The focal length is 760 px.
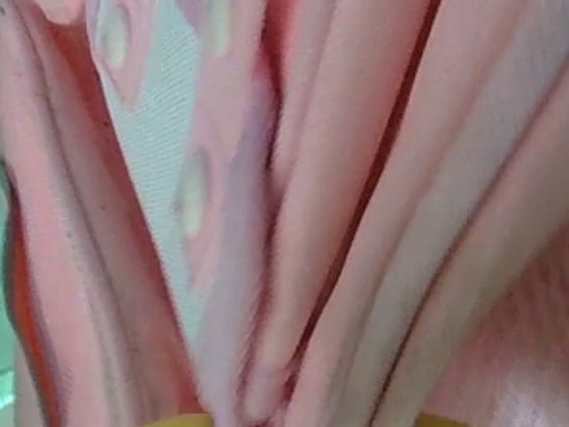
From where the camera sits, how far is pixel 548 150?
0.200 feet

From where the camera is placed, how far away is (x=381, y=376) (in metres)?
0.077

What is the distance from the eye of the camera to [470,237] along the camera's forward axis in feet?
0.222

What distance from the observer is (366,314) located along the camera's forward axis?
0.074 m

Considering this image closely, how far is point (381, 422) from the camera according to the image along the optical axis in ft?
0.265

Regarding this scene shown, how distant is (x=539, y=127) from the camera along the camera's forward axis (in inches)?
2.38

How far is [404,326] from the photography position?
0.074 metres
